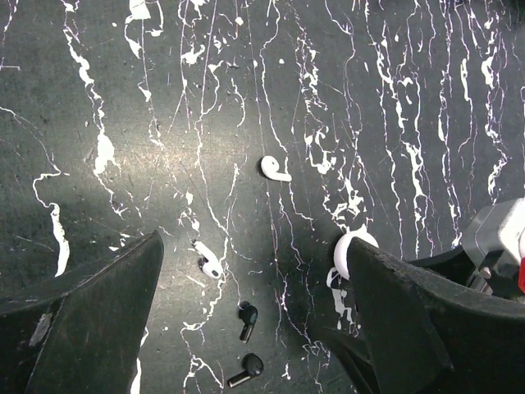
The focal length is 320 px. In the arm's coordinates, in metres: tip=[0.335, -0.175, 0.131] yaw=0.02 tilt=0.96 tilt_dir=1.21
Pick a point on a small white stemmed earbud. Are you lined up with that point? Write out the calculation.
Small white stemmed earbud: pixel (212, 267)
Going straight down, the gripper lands at: (186, 222)
Offset right in the image: about 0.017 m
Offset up in the image: about -0.034 m
Image right, in the arm's axes = (cos(yaw), sin(yaw)) = (cos(0.02), sin(0.02)) = (1.000, 0.020)
Image up, in the arm's axes = (-sin(yaw), cos(yaw)) = (-0.020, 1.000)
Move = offset right * image right + offset up * image up = 0.017 * (1.000, 0.020) + (-0.034) * (-0.020, 1.000) = (0.018, -0.034) m
Goal = tip + move = (0.335, -0.175) + (0.018, -0.034) = (0.353, -0.209) m
Distance to move = sqrt(0.018^2 + (-0.034)^2) = 0.038 m
Lined up (within 0.02 m)? 0.038 >= 0.02, so no
